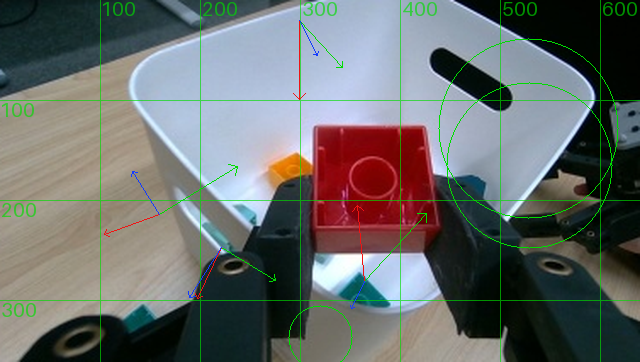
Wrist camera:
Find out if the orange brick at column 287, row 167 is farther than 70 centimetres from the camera No
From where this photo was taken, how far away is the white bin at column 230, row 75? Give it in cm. 23.7 centimetres
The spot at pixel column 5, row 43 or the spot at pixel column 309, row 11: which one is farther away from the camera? The spot at pixel column 5, row 43
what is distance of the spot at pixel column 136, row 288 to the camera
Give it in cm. 26.2 centimetres
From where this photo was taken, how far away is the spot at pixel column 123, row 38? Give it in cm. 148.0 centimetres
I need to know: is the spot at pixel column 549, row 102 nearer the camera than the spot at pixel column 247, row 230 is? No
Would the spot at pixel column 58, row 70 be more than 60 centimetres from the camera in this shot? Yes
